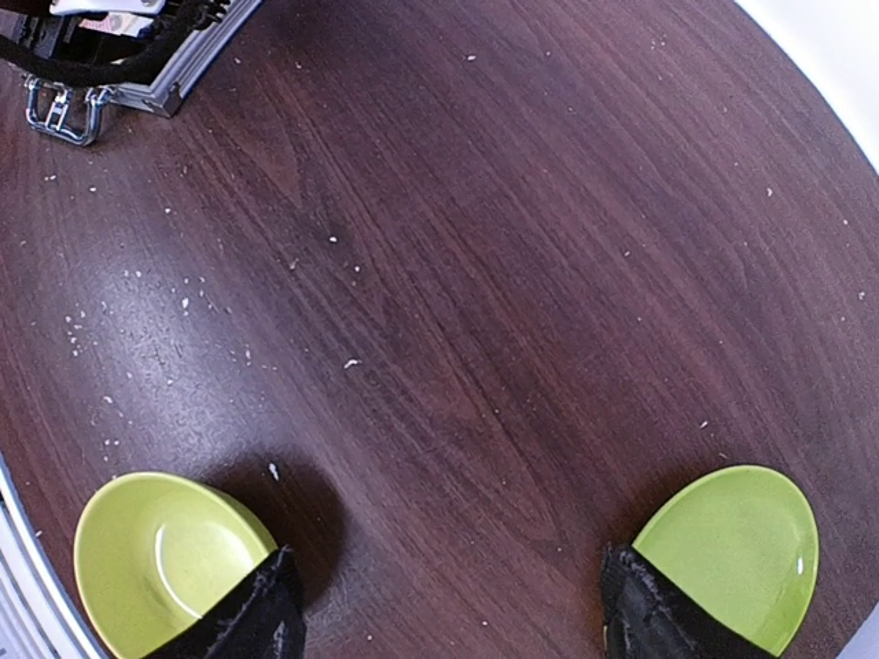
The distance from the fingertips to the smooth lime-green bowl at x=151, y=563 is 7.9 in.
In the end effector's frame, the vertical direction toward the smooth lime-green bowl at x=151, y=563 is down.
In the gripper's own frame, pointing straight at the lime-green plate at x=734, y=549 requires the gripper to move down.
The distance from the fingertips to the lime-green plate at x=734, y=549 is 8.7 in.
